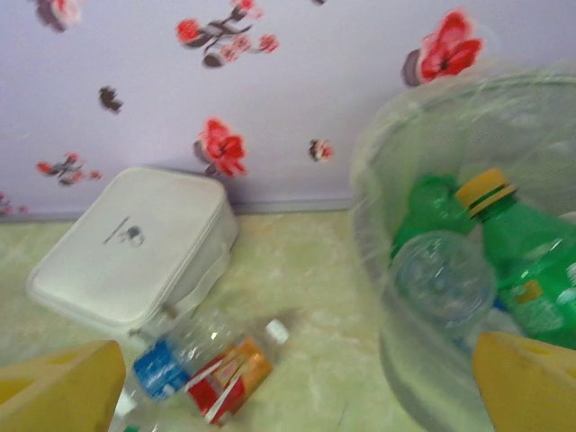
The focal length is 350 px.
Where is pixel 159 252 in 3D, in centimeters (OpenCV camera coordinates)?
(-17.8, 4.9, 47.7)

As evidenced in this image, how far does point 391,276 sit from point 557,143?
222mm

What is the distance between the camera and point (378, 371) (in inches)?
16.64

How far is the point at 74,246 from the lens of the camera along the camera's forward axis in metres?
0.510

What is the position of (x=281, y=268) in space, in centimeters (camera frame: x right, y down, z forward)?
(-1.4, 7.9, 53.6)

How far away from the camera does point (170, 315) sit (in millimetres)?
454

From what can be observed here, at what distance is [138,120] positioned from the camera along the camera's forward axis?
0.529 m

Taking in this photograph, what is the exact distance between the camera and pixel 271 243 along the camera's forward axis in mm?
568

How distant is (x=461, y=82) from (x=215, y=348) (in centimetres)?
38.5

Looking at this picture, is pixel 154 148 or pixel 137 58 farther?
pixel 154 148

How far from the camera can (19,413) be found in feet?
0.202

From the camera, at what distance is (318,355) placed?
0.447 metres

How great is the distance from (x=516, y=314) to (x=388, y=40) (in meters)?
0.333

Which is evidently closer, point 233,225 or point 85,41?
point 85,41

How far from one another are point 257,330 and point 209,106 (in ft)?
1.056

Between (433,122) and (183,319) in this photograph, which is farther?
(183,319)

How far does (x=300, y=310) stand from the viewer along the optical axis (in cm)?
48.9
